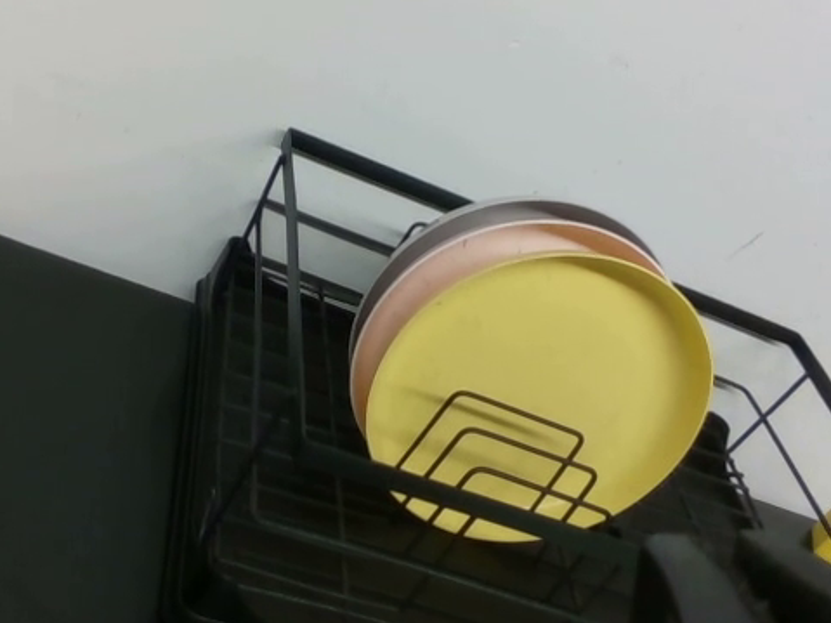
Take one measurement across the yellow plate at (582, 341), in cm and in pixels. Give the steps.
Physical size ≈ 18.2 cm
Edge pixels: (402, 329), (699, 425)
Apparent size = √((699 - 402)² + (425 - 329)²) = 312 px
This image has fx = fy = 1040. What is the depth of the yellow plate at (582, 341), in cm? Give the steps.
Distance = focal length × physical size / apparent size = 1040 × 18.2 / 312 = 60.7 cm
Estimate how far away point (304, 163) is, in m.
0.73
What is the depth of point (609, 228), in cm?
59.0
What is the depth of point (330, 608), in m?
0.52
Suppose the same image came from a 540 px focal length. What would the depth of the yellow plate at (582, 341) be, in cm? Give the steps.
Distance = focal length × physical size / apparent size = 540 × 18.2 / 312 = 31.5 cm
